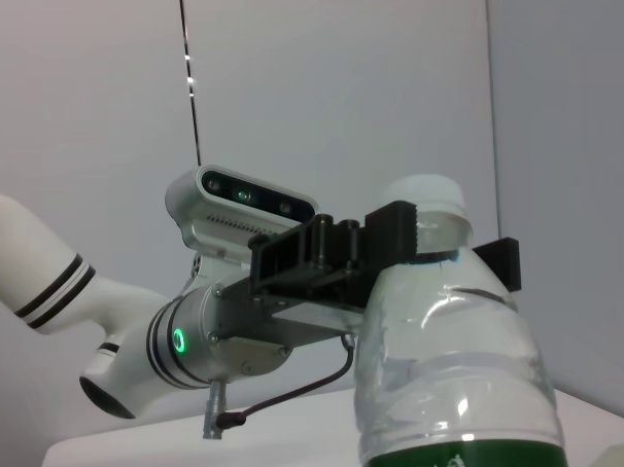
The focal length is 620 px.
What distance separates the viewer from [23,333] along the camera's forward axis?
727mm

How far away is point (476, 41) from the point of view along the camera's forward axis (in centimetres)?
82.5

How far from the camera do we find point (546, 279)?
0.77 m

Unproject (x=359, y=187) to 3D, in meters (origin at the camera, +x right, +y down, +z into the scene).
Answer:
(0.063, -0.060, 0.813)

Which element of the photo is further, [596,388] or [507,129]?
[507,129]

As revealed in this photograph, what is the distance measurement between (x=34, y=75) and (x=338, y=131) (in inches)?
14.13

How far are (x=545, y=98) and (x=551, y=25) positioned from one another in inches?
3.16

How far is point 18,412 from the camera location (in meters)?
0.73

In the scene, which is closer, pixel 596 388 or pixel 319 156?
pixel 596 388

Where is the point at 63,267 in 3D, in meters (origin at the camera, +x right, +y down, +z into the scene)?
(-0.185, 0.026, 0.468)

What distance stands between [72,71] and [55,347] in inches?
12.61

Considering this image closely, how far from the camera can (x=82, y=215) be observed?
0.73 m

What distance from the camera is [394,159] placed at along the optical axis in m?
0.82

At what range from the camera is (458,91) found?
826 mm

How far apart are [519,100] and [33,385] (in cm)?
67.7

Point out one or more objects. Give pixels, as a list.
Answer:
- white cap [426,191]

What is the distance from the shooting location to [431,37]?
2.664ft
